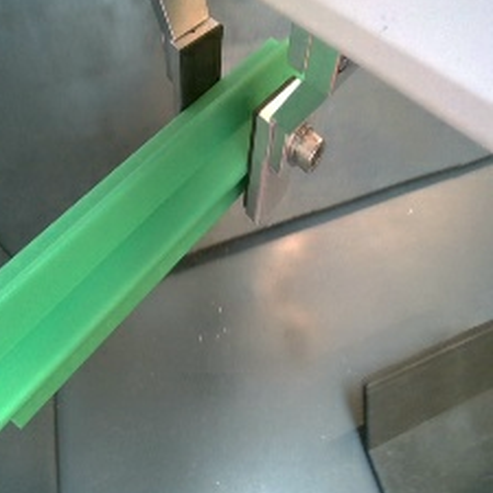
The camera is 26 centimetres above the tabletop.
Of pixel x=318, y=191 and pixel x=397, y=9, pixel x=318, y=191 is lower.
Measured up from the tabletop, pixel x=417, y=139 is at 3 centimetres.
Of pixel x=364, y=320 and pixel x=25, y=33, pixel x=364, y=320 is lower.
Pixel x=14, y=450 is 3 centimetres above the tabletop.
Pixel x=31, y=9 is 12 centimetres above the tabletop.
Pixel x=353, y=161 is 3 centimetres above the tabletop.
